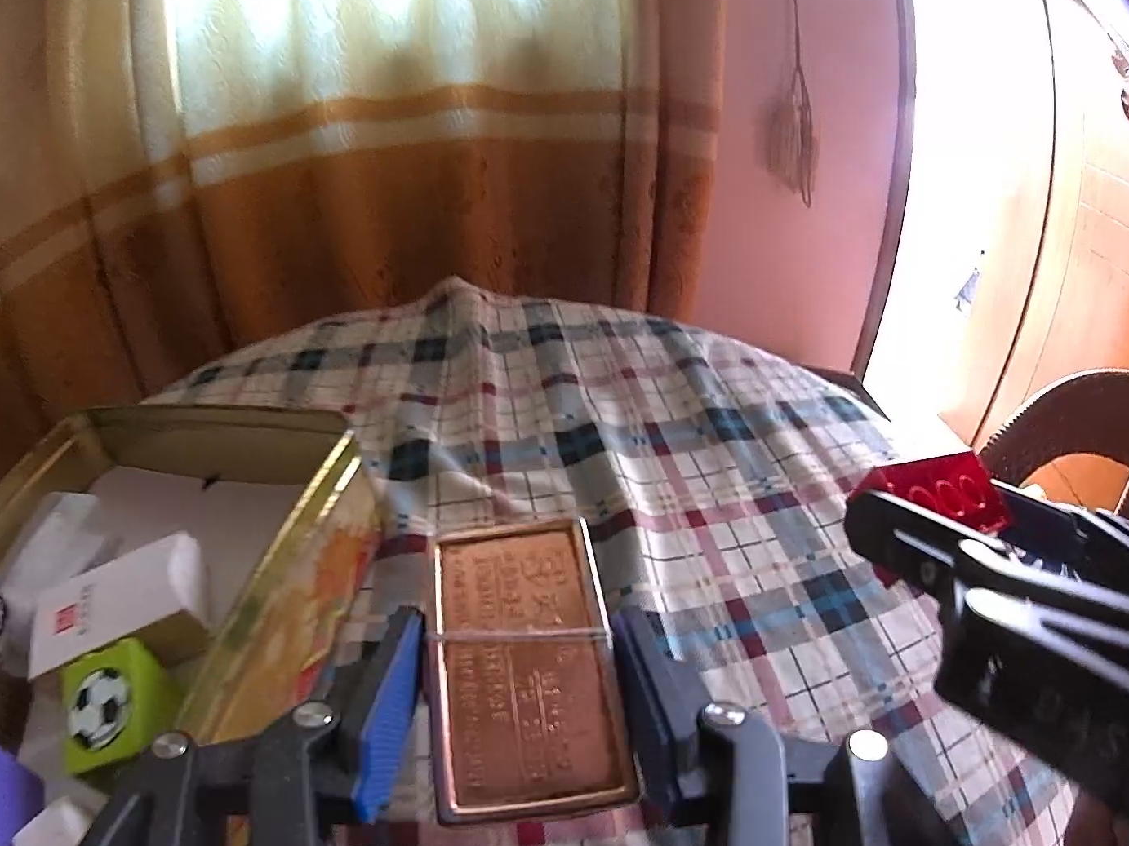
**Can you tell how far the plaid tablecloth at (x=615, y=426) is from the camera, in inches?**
Approximately 9.5 in.

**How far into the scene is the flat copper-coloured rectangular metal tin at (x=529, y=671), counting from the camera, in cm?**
It's 10.3 cm away.

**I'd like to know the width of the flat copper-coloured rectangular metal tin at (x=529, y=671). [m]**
Roughly 0.041 m.

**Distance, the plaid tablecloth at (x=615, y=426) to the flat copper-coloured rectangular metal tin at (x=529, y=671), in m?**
0.162 m

